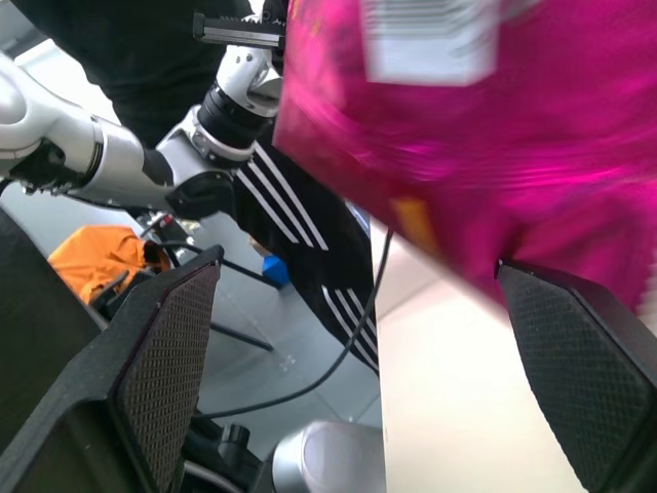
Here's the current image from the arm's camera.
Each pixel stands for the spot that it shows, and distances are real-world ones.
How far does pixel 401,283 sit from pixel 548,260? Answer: Just about 0.30 metres.
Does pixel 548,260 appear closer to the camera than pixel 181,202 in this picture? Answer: yes
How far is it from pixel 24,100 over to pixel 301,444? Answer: About 0.33 metres.
